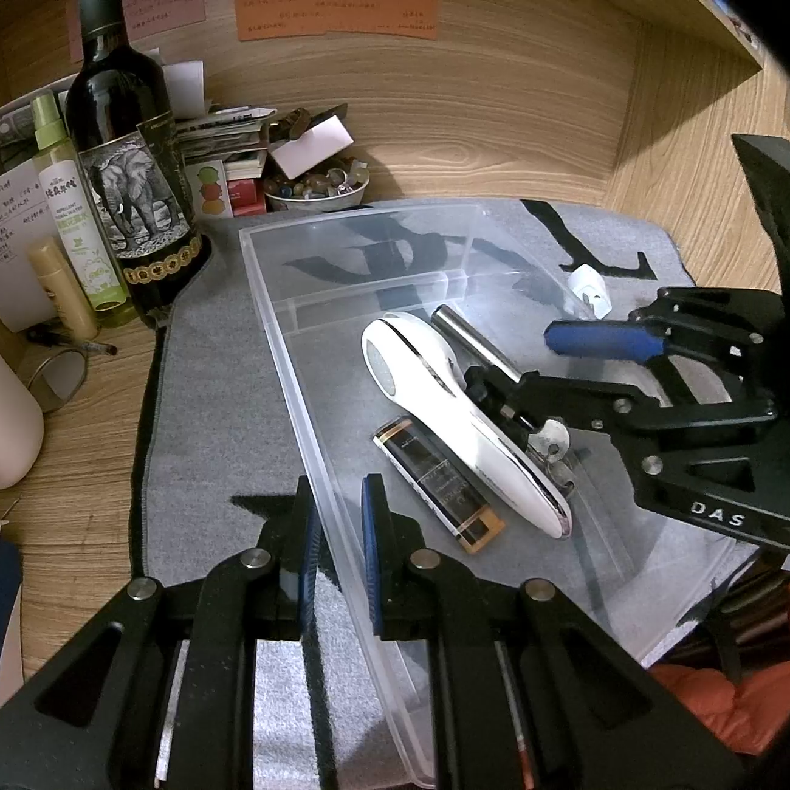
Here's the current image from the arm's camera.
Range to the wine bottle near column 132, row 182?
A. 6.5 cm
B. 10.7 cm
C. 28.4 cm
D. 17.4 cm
D.
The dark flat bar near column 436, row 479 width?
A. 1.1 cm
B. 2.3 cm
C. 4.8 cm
B.
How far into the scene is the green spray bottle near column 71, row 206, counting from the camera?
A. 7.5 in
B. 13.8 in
A.
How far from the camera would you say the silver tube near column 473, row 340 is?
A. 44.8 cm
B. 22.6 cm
B.
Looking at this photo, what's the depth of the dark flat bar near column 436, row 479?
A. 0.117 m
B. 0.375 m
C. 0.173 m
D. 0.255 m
C.
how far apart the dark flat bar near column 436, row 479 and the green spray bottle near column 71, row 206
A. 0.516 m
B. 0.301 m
B.
